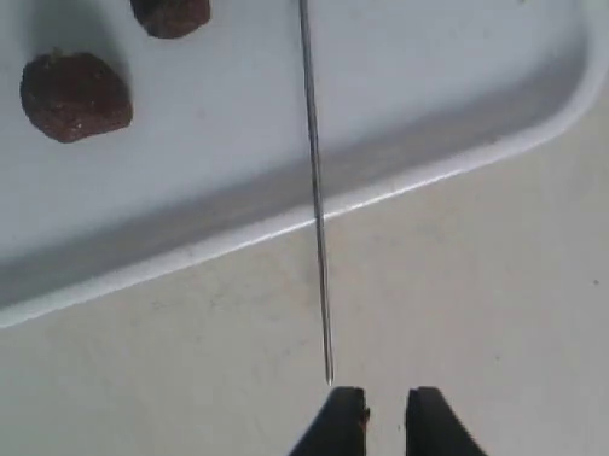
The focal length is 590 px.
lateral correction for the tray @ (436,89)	Right.
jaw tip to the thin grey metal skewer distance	9.1 centimeters.
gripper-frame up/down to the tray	Up: 5.9 centimeters.
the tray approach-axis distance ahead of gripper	9.6 centimeters.
